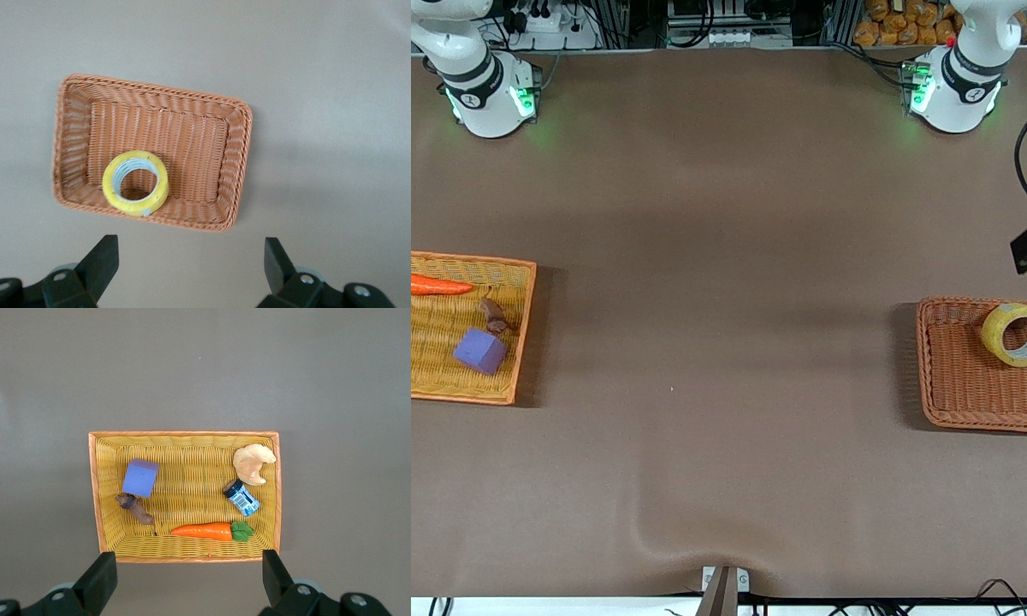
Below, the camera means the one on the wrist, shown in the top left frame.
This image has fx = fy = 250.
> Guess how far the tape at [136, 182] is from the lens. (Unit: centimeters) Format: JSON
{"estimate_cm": 51.4}
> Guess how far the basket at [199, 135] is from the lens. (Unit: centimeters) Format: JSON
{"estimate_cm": 49.7}
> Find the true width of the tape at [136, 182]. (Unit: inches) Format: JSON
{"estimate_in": 4.5}
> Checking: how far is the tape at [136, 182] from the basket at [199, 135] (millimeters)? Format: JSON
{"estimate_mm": 163}
